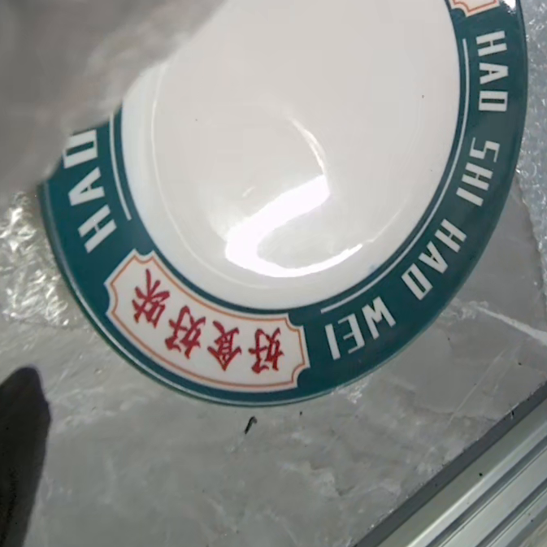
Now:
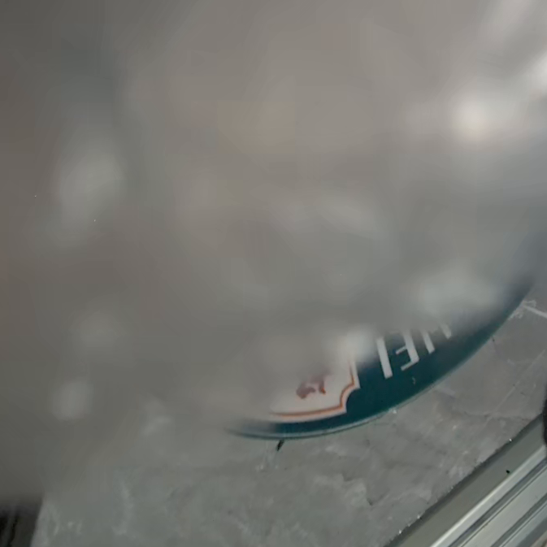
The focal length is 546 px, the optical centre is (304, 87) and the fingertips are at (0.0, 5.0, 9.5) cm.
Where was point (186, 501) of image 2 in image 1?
[164, 477]
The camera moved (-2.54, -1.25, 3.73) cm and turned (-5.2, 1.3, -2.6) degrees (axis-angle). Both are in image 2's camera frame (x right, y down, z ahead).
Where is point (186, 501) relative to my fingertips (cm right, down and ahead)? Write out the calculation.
In image 1: (164, 477)
Lens distortion: small
Corrected for the turn = (164, 477) rotated by (5.2, -1.3, 2.6) degrees = (143, 402)
Parallax in y = 402 − 501 = -99 px
Pixels from centre = 402 − 87 = 315 px
Depth = (focal length × move down − pixels from centre × move ahead) ÷ parallax = (546 × (-1.25) − 315 × 3.73) ÷ (-99) = (-682.5 − 1174.95) ÷ (-99) = -1857.45 ÷ (-99) = 18.8 cm
Right of the camera ≈ -4.0 cm
Down from the camera ≈ 13.4 cm
Offset = (right, down, depth) − fingertips = (-4.0, 13.4, 18.8) − (0.0, 5.0, 9.5) = (-4.0, 8.4, 9.3) cm
Is that point where the fingertips would close? no
